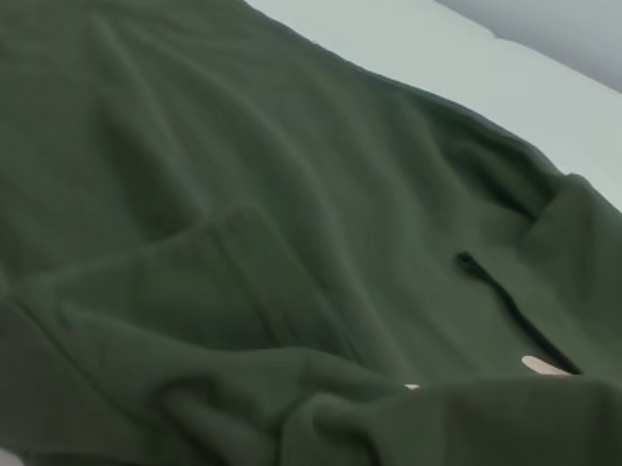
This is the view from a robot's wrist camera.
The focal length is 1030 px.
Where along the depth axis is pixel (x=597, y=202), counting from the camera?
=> About 54.0 cm
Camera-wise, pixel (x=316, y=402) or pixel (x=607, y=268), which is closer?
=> Pixel (x=316, y=402)
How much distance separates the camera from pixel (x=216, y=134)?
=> About 51.4 cm
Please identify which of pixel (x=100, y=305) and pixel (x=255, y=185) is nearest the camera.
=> Pixel (x=100, y=305)
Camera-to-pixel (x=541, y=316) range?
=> About 46.6 cm
